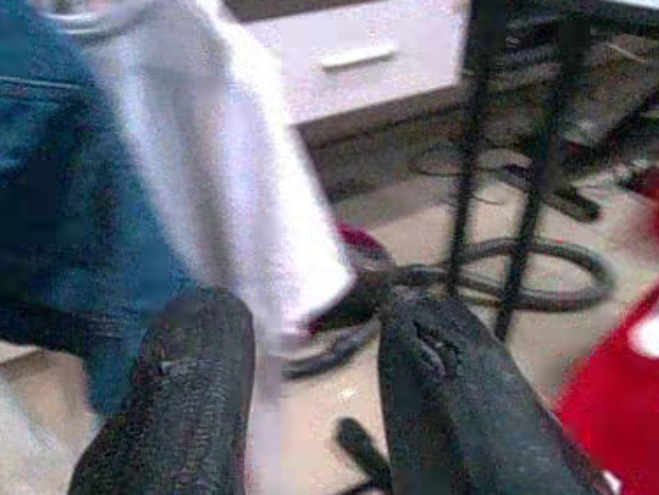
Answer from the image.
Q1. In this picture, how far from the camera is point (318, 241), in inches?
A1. The depth is 16.8 in.

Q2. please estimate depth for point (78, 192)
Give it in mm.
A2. It's 379 mm away.

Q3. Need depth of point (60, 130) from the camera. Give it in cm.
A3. 35.6 cm.

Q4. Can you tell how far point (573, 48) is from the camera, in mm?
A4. About 792 mm.

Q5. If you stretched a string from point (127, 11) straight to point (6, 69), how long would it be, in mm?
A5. About 83 mm.

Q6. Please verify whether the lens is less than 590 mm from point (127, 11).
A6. yes

